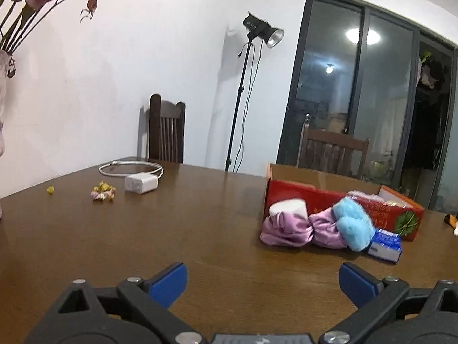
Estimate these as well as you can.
> Is it true that the cardboard box near x=329, y=183 is anywhere but the left half of the image?
Yes
> If an object sitting exactly at the photo's centre swapped places with the blue plush toy, which way would that object move, right or left?
Right
> To turn away from the blue plush toy, should the wrist camera pan right or left?
Left
